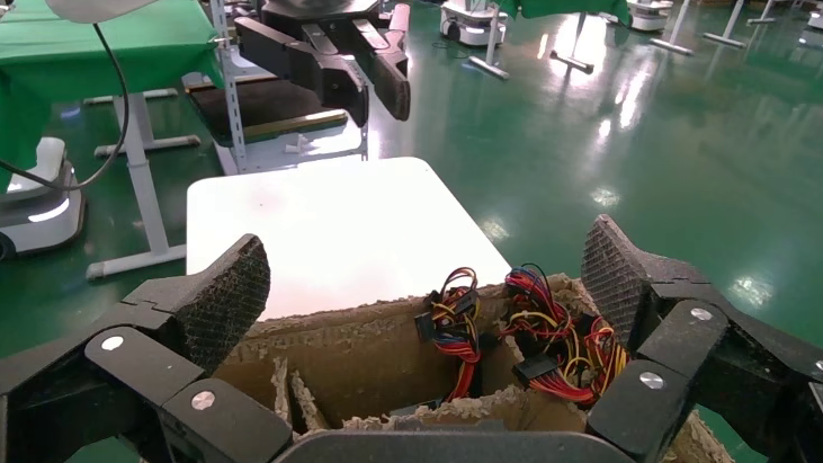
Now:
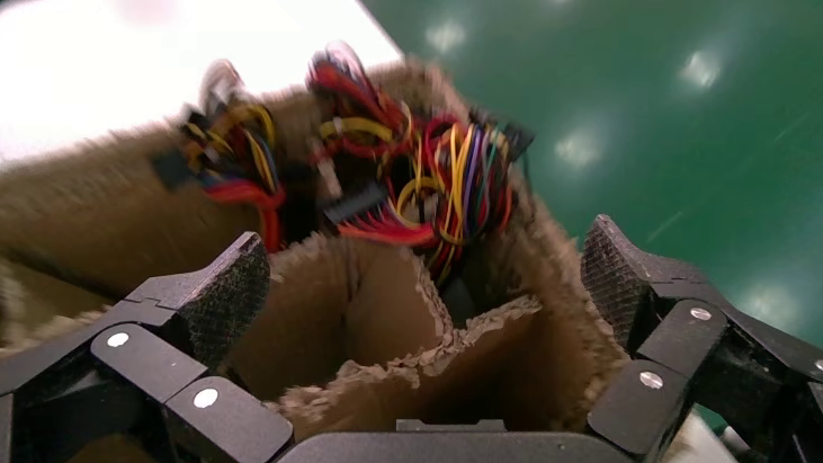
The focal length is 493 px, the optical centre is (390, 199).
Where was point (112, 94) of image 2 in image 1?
[274, 258]
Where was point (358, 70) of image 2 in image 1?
[543, 280]
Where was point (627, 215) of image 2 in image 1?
hidden
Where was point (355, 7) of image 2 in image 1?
[463, 214]
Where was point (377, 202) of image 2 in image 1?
[551, 369]
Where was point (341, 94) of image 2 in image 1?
[529, 293]
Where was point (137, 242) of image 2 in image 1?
[360, 377]
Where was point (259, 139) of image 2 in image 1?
[471, 315]
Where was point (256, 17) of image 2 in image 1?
[386, 213]
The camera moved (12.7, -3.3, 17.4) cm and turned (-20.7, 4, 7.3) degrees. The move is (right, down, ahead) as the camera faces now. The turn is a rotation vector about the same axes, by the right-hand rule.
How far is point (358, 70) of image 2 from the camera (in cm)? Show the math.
Match in image 1: (543, 280)
Lens distortion: small
Without the rotation = (543, 280) rotated by (20.7, -4, -7.3) degrees = (505, 82)
Disparity in x = 505 - 358 = 147 px
Pixels from centre = 505 - 390 = 115 px
Depth = (focal length * move right - pixels from centre * move ahead) / disparity = (493 * 12.7 - 115 * 17.4) / 147 = (6261.1 - 2001) / 147 = 4260.1 / 147 = 29.0 cm
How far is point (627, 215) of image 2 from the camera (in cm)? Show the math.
Match in image 1: hidden, so can't triangulate
Depth ~ 148.0 cm
